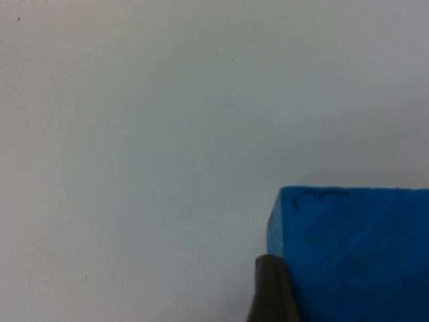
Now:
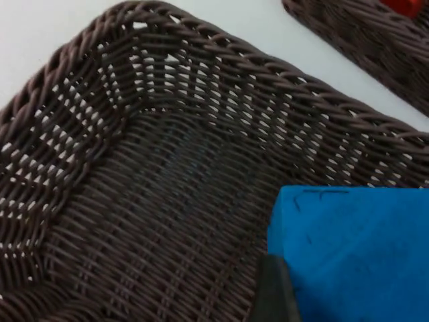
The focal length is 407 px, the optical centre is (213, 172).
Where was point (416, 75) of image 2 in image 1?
out of view
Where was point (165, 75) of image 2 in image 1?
out of view
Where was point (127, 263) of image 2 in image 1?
out of view
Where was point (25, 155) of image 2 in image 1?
out of view
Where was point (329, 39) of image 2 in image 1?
out of view
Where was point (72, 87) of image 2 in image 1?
out of view
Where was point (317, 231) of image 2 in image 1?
moved
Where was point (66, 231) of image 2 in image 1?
out of view
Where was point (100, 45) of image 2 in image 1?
out of view
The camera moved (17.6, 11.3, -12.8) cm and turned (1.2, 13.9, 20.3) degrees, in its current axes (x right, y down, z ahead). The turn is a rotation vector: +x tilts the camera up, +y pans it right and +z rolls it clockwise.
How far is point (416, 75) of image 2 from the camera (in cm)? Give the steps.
Match in image 1: out of view, so can't triangulate
Estimated depth ≈ 26.3 cm
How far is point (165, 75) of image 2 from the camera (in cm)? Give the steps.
Match in image 1: out of view, so can't triangulate
Estimated depth ≈ 26.2 cm
